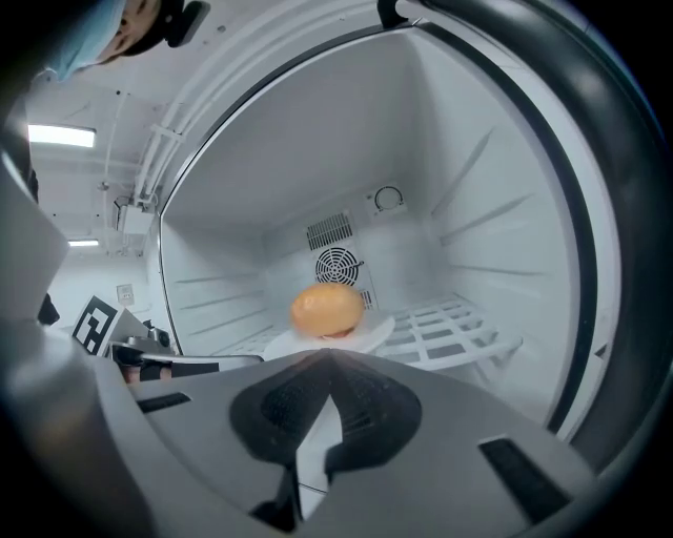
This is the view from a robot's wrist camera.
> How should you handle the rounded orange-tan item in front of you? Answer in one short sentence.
Grip it gently around its sides so that it isn't squashed or dropped.
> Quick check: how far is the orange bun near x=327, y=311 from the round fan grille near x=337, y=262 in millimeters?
132mm
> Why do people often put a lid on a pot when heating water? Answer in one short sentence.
A lid traps heat and steam, so the water boils faster and uses less energy.
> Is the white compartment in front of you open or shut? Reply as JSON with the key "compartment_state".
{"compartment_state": "open"}
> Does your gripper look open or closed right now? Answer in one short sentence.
My gripper looks closed, with its fingertips close together.
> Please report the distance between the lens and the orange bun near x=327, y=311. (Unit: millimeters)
167mm
